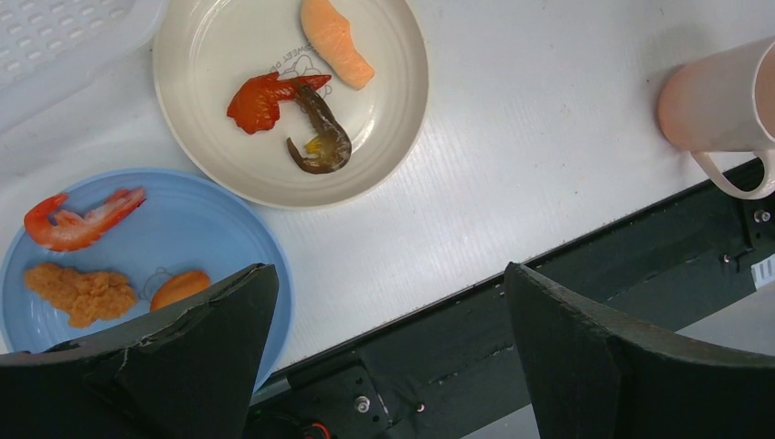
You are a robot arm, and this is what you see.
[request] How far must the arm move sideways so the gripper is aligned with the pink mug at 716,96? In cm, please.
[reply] Right 25.8cm.
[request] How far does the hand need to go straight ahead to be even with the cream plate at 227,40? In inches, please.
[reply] 8.4in.
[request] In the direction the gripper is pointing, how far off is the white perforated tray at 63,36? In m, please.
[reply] 0.199m.
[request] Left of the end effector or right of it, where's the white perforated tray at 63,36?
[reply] Left.
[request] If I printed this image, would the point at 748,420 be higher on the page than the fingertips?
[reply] No.
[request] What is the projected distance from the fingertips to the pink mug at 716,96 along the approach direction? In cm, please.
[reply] 19.7cm.
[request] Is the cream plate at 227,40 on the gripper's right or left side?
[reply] Left.
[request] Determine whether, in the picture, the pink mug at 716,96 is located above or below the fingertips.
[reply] Above.
